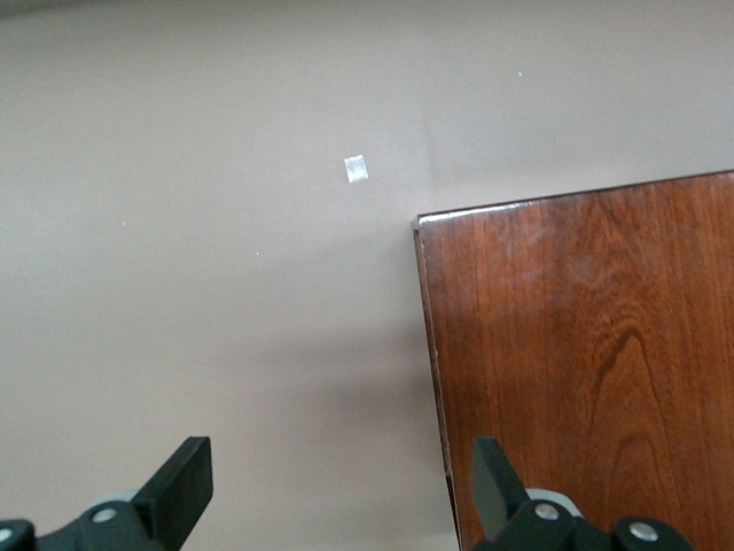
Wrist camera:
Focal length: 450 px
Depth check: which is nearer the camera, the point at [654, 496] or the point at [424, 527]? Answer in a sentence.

The point at [654, 496] is the nearer one.

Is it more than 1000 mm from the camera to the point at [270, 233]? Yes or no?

no

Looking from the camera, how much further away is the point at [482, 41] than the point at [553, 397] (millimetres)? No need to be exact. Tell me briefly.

Just about 170 mm.

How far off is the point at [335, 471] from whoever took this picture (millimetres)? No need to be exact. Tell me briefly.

Close to 600 mm.

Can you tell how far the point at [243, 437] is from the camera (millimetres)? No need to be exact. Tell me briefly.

602 mm or so.

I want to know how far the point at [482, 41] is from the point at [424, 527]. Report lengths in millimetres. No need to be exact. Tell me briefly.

roughly 631 mm

